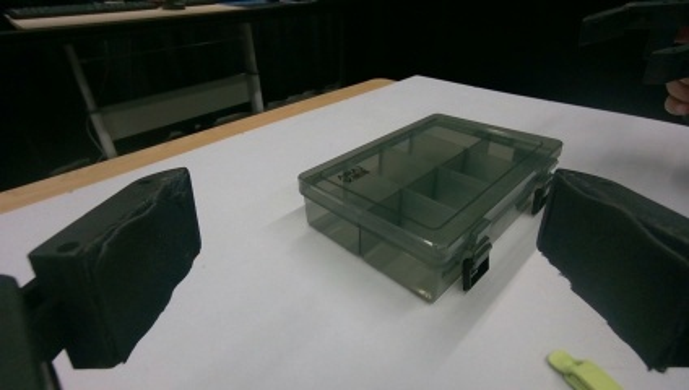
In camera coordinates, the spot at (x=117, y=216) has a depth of 6 centimetres.
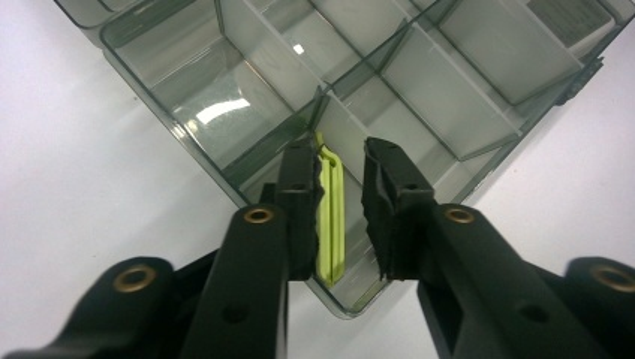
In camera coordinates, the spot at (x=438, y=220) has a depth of 7 centimetres.
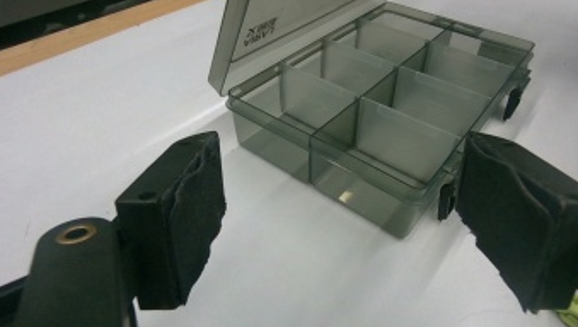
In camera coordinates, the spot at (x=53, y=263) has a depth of 6 centimetres.
